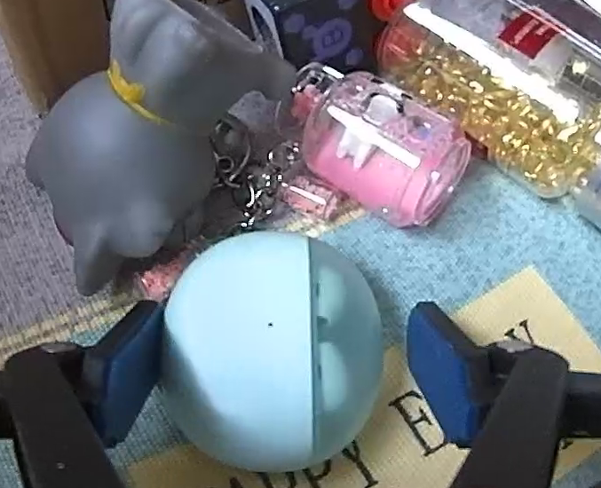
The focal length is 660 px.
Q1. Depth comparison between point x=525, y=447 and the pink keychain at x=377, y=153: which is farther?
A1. the pink keychain at x=377, y=153

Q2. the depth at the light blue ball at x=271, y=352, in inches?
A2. 5.0 inches

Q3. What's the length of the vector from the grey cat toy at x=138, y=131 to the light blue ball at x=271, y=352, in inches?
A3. 2.5 inches

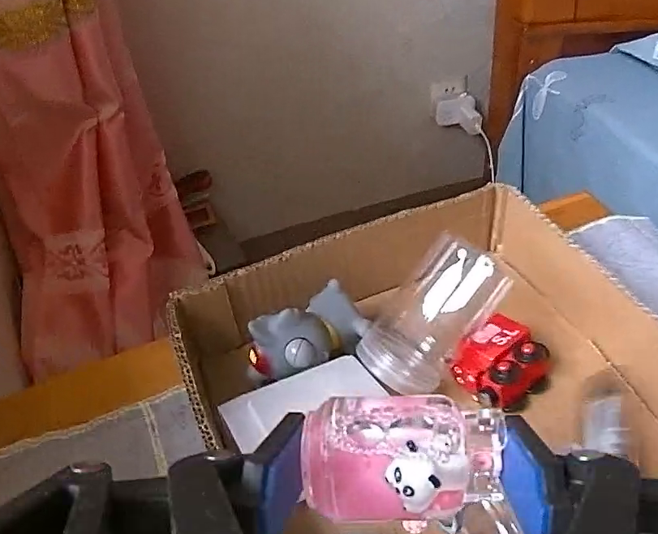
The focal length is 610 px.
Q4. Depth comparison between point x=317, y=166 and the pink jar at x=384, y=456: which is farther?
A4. point x=317, y=166

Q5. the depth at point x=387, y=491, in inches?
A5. 5.0 inches

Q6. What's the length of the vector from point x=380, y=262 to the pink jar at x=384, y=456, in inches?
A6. 11.7 inches

